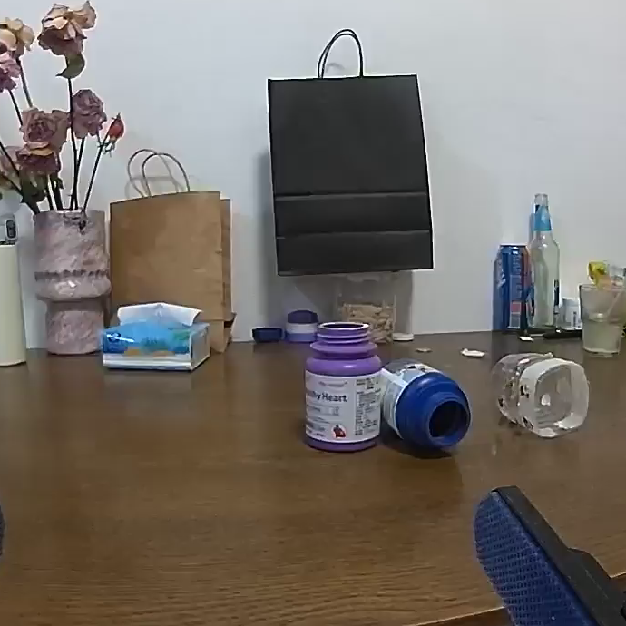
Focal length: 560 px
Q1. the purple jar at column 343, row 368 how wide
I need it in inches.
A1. About 2.5 inches across.

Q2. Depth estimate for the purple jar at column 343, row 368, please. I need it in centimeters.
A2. Looks like 43.7 centimeters.

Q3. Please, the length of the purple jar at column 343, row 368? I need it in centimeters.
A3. 10.4 centimeters end to end.

